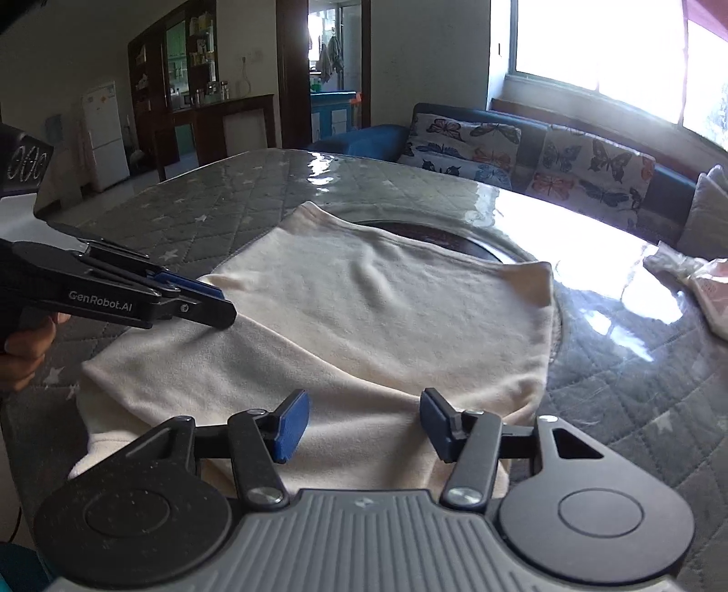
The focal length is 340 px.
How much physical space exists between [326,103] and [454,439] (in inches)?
140.92

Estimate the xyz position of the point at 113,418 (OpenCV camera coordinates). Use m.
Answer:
(-0.149, 0.061, 0.154)

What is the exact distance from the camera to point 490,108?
5.527 feet

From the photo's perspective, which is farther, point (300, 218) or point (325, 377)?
point (300, 218)

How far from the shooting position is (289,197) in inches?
17.46

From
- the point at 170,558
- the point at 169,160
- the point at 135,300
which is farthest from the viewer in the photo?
the point at 169,160

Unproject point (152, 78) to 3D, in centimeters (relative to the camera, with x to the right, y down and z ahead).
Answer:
(-276.0, -310.0, 295.5)

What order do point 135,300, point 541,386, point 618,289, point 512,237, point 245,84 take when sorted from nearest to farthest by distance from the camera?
point 135,300 < point 541,386 < point 618,289 < point 512,237 < point 245,84

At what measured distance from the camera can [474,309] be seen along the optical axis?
0.252m

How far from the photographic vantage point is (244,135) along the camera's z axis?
2.620 m

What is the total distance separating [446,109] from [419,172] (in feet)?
4.785

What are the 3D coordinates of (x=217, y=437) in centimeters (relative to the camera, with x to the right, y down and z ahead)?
(-4.1, 3.4, 8.4)

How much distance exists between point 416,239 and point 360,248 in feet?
0.214

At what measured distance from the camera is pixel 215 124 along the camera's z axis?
2475 millimetres

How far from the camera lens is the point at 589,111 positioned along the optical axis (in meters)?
1.605

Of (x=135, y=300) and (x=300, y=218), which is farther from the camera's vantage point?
(x=300, y=218)

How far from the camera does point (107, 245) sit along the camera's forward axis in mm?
177

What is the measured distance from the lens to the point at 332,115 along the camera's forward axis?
10.042ft

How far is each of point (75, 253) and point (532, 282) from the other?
1.089 feet

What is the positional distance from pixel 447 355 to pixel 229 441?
16.3 cm

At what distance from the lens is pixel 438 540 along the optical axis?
4.4 centimetres

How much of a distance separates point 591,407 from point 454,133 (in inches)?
68.85

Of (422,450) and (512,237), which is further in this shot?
(512,237)
